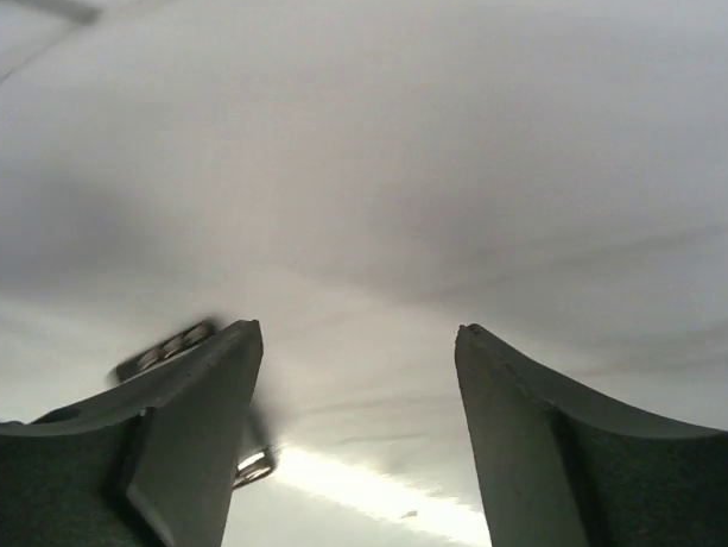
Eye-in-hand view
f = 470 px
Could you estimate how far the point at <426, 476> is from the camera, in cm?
It's about 22.0 cm away.
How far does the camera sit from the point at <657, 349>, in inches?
That's 7.9 in.
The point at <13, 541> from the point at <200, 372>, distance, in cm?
~4.9 cm
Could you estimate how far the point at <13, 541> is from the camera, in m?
Estimated at 0.049 m.
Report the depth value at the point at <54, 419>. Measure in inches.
Close to 2.8 in.
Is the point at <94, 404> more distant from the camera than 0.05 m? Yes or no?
Yes.
